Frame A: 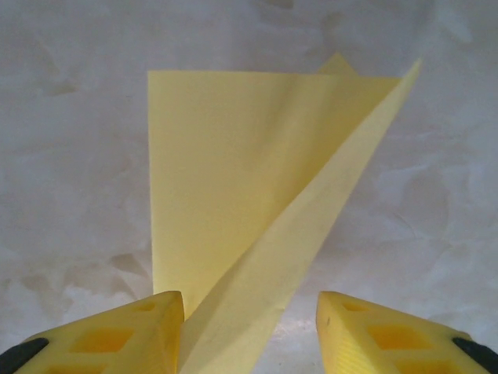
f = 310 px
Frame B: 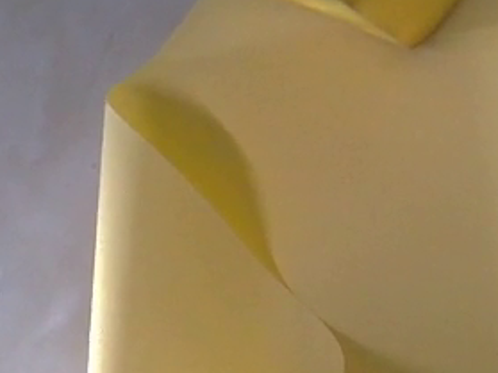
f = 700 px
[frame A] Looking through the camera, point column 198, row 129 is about five inches away.
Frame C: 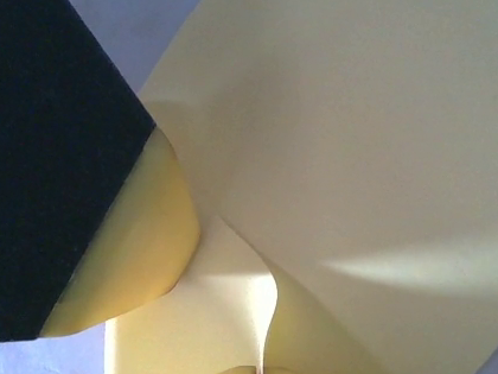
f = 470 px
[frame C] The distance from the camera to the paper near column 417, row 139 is four inches.
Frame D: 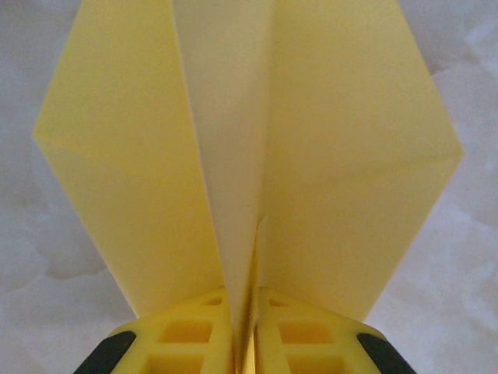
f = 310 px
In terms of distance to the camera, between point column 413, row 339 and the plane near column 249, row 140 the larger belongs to point column 413, row 339.
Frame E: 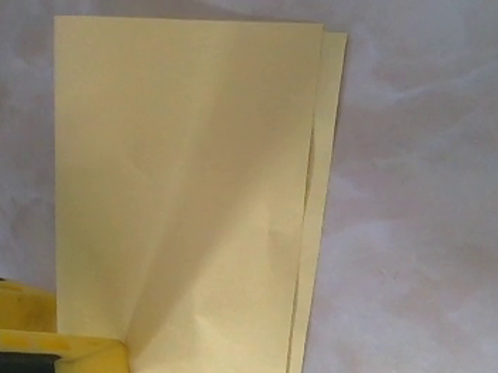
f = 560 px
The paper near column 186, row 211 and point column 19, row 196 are four inches apart.
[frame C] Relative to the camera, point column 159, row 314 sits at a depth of four inches.
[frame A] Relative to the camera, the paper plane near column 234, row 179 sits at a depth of five inches.
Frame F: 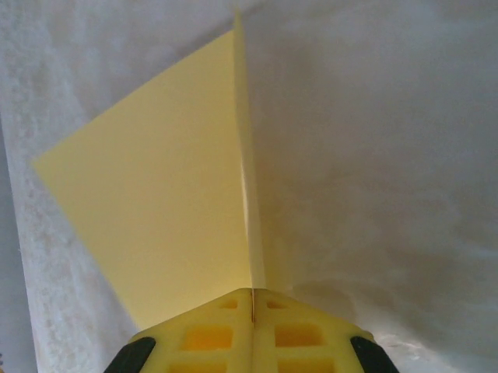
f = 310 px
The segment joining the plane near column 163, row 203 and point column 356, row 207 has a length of four inches.
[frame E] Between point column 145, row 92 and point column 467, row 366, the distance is four inches.
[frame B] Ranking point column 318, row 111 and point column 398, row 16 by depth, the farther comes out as point column 318, row 111.
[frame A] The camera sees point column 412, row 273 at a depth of five inches.
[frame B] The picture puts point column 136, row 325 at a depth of four inches.
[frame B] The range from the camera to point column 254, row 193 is four inches.
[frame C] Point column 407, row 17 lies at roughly four inches from the camera.
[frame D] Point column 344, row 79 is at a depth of three inches.
